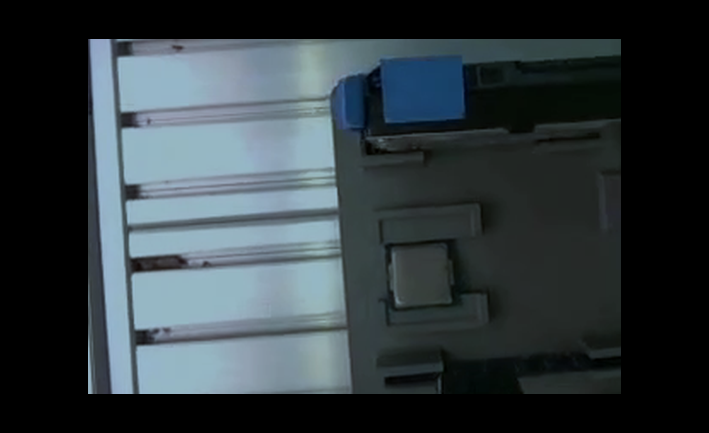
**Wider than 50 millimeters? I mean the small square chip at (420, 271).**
no

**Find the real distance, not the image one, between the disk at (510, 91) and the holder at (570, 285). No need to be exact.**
around 180 millimeters

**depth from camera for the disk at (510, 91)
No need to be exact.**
around 221 millimeters

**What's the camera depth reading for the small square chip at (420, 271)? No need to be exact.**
around 356 millimeters

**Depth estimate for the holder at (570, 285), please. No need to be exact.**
around 367 millimeters

